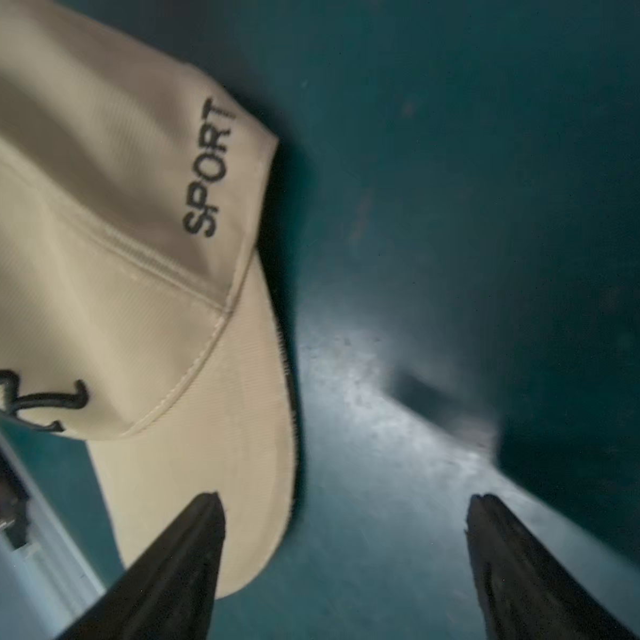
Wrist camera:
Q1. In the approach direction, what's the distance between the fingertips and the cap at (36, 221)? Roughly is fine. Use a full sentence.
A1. For the fingertips to be even with the cap at (36, 221), the arm must advance 6 centimeters.

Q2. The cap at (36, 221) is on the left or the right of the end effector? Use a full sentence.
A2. Aligning the TCP with the cap at (36, 221) requires a shift to the left.

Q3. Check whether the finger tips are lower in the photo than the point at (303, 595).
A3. No.

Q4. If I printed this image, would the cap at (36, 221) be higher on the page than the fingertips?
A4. Yes.

